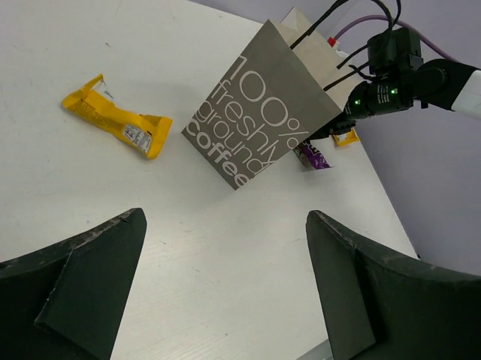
Q: From the fingertips, how far forward (along the gripper axis) is the yellow snack at x=116, y=124 in centimetres?
A: Projected onto the approach axis, the distance from the fingertips to the yellow snack at x=116, y=124 comes to 22.3cm.
Q: The yellow snack at x=116, y=124, left of the hand or right of it?
A: In this image, the yellow snack at x=116, y=124 sits on the gripper's left.
